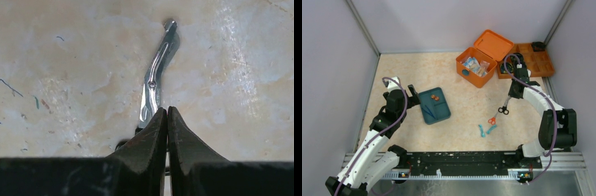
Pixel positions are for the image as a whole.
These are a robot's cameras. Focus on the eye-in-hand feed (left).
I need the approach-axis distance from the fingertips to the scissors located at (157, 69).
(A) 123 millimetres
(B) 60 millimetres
(B)
